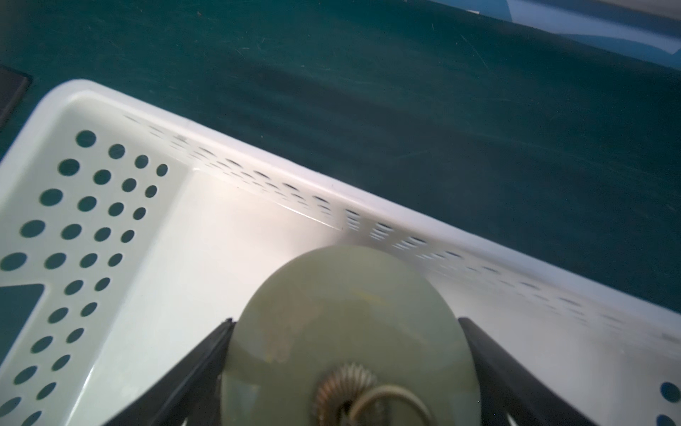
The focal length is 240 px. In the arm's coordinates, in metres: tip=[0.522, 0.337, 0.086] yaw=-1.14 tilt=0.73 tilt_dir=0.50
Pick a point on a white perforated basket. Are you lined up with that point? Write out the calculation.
White perforated basket: at (225, 210)
Spot straight below the gripper: (341, 340)
Error right in the image ≈ -0.088 m
Error up in the image ≈ 0.064 m
Image right, in the arm's axes = (cos(yaw), sin(yaw)) = (cos(-1.14), sin(-1.14)) = (0.418, -0.909)
Image up, in the arm's axes = (-sin(yaw), cos(yaw)) = (0.909, 0.418)
Move = error right × image right + error up × image up = -0.088 × (0.418, -0.909) + 0.064 × (0.909, 0.418) = (0.021, 0.107) m
New position = tip + move = (0.522, 0.337) + (0.021, 0.107) = (0.543, 0.444) m
Distance to move = √(0.021² + 0.107²) = 0.109 m
Lined up (within 0.02 m)? 0.109 ≥ 0.02, so no
